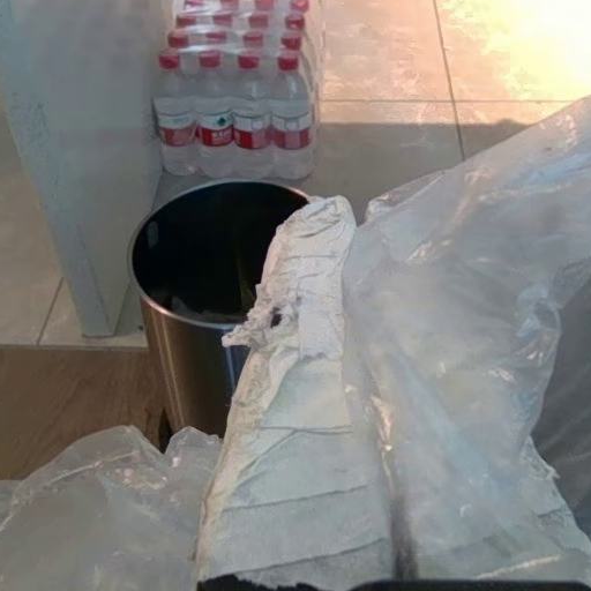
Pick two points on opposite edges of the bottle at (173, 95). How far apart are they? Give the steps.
Physical size ≈ 20.8 cm
Edges: (168, 49), (182, 175)
Apparent size = √((182 − 168)² + (175 − 49)²) = 127 px
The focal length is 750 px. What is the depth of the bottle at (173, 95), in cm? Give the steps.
Distance from the camera = focal length × physical size / apparent size = 750 × 20.8 / 127 = 122.8 cm
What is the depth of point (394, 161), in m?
1.279
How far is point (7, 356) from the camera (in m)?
0.993
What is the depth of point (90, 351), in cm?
99.5
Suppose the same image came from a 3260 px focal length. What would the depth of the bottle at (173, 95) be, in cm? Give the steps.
Distance from the camera = focal length × physical size / apparent size = 3260 × 20.8 / 127 = 533.9 cm
